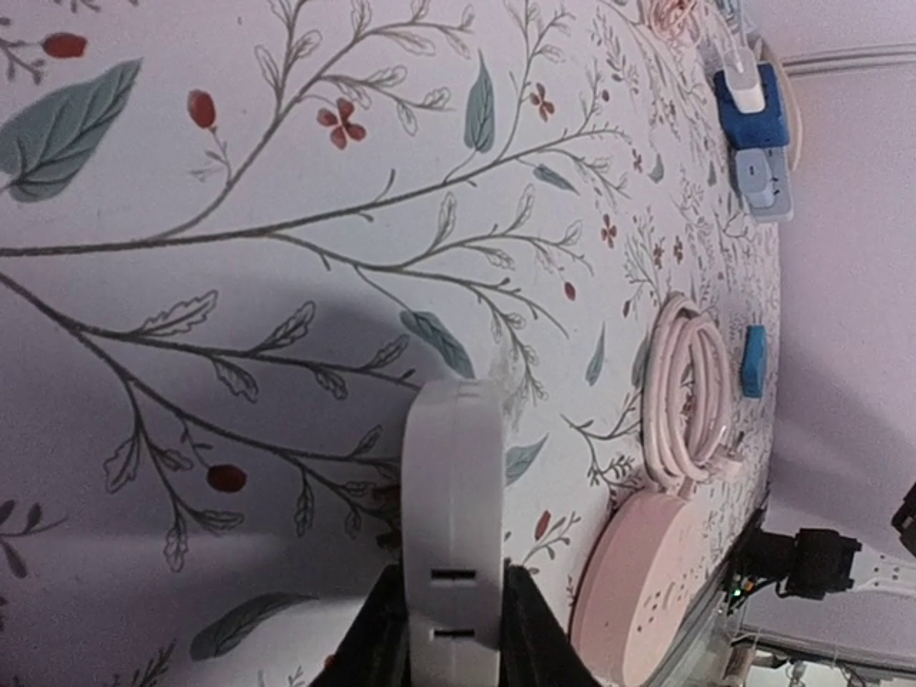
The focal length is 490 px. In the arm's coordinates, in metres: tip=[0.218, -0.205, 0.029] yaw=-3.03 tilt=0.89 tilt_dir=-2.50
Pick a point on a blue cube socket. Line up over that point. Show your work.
Blue cube socket: pixel (754, 351)
Spot straight below the gripper: (376, 545)
Error right in the picture: about 0.430 m
Error up in the picture: about 0.025 m
Picture right, in the arm's axes = (cos(yaw), sin(yaw)) = (cos(-3.03), sin(-3.03)) = (-0.994, -0.111)
Picture up, in the arm's axes = (-sin(yaw), cos(yaw)) = (0.111, -0.994)
Move = error right * picture right + error up * picture up = 0.430 * (-0.994, -0.111) + 0.025 * (0.111, -0.994) = (-0.425, -0.073) m
Target = tip + move = (0.218, -0.205) + (-0.425, -0.073) = (-0.207, -0.278) m
Distance to move = sqrt((-0.425)^2 + (-0.073)^2) = 0.431 m
Already lined up (within 0.02 m)? 0.431 >= 0.02, so no
